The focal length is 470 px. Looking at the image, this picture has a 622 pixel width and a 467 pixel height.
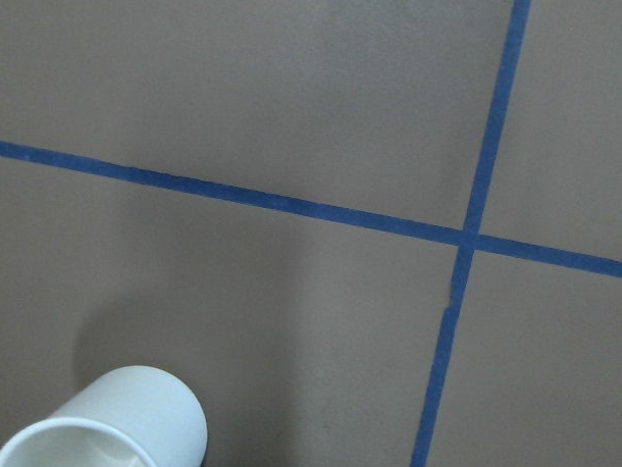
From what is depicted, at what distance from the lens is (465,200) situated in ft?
0.966

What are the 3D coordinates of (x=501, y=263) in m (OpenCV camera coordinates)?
(0.119, 0.019, 0.297)

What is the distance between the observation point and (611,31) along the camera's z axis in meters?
0.281

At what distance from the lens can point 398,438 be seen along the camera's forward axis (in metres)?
0.311

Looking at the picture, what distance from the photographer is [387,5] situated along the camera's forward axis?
28.6 cm

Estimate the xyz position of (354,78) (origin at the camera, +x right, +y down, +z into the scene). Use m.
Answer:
(0.027, -0.096, 0.291)

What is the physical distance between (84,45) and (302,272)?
0.201m

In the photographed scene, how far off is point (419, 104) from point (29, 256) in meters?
0.273

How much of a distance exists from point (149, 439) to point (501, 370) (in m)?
0.215

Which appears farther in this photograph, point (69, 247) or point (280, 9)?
point (69, 247)

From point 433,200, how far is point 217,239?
0.458 ft

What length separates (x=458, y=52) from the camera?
0.941 ft

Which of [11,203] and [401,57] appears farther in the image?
[11,203]

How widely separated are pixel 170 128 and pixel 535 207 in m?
0.234

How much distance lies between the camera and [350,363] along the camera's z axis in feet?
1.010

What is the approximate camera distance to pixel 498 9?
0.930ft

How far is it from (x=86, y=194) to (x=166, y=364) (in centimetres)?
12.4

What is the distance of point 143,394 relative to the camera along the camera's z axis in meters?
0.272

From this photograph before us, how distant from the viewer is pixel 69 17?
297mm

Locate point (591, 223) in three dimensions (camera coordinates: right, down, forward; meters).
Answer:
(0.173, -0.006, 0.292)
